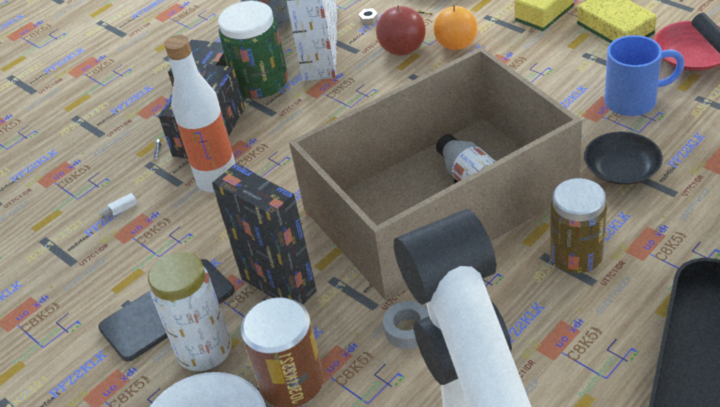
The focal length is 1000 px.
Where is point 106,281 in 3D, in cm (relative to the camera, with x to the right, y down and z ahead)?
(-32.5, 10.0, 127.6)

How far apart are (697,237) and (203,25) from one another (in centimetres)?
88.5

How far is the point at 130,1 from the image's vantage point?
69.11 inches

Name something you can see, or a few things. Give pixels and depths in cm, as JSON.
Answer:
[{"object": "bowl", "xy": [623, 158], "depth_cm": 131.6}, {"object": "can", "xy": [283, 352], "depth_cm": 102.9}, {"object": "jar", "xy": [189, 310], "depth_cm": 107.5}]

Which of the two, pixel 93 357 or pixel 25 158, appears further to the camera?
pixel 25 158

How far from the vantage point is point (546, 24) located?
1.54 metres

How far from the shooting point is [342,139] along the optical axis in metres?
1.28

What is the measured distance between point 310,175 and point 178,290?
251mm

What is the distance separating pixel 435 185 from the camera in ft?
4.34

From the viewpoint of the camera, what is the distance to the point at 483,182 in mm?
1169

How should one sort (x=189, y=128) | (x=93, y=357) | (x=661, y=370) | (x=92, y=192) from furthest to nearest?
(x=92, y=192), (x=189, y=128), (x=93, y=357), (x=661, y=370)

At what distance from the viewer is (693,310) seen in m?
1.13

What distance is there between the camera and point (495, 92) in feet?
4.42

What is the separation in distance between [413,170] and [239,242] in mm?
288

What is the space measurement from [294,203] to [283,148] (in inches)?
12.61

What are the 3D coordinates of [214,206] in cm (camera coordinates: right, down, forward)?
(-19.8, 0.4, 135.1)

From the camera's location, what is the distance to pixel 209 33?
5.423 feet

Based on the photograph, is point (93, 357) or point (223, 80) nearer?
point (93, 357)
